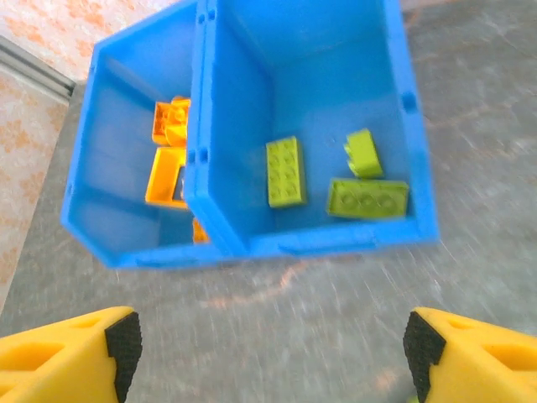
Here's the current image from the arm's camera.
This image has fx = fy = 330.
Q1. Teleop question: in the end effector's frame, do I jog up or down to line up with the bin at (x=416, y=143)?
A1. up

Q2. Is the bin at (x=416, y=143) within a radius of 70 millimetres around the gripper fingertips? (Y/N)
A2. N

